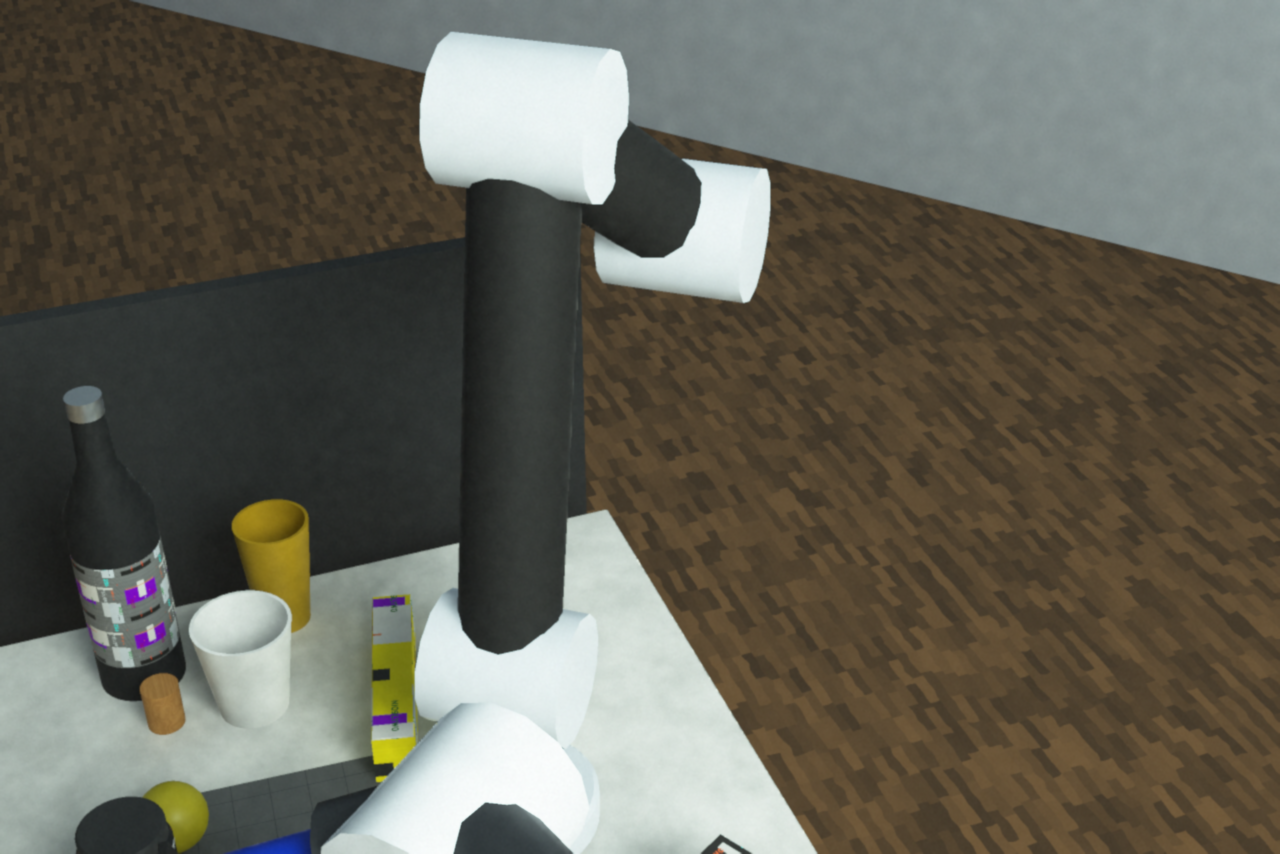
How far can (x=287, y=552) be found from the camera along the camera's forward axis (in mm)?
1510

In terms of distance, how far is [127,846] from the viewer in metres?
1.170

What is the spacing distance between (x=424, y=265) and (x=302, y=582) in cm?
32.6

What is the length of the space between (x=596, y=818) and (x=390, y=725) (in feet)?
0.624

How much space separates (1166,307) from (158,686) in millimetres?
2587

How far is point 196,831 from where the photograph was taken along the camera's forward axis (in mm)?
1322

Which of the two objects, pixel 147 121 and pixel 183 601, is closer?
pixel 183 601

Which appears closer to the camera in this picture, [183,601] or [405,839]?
[405,839]

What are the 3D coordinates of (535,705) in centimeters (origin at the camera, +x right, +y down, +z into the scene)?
(-7.7, 20.6, 122.9)

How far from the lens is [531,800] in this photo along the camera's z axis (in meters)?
0.901

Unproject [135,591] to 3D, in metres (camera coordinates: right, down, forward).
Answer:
(-0.433, 0.141, 1.430)

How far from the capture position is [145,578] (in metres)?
1.432

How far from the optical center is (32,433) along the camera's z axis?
1561 mm

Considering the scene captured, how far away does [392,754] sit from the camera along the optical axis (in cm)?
139.1

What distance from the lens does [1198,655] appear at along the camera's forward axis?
8.473 feet

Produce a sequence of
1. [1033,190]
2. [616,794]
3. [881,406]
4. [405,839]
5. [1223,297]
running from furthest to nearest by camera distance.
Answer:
[1033,190]
[1223,297]
[881,406]
[616,794]
[405,839]

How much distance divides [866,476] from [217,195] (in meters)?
1.809
